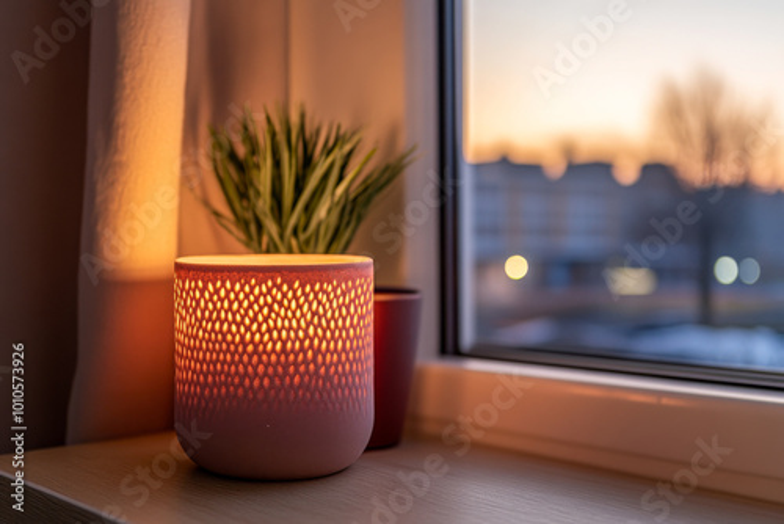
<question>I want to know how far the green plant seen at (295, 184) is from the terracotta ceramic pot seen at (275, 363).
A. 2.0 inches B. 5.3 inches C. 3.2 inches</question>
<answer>B</answer>
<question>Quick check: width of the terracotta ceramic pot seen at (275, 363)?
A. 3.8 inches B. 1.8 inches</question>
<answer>A</answer>
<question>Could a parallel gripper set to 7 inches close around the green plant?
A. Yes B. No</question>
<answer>A</answer>
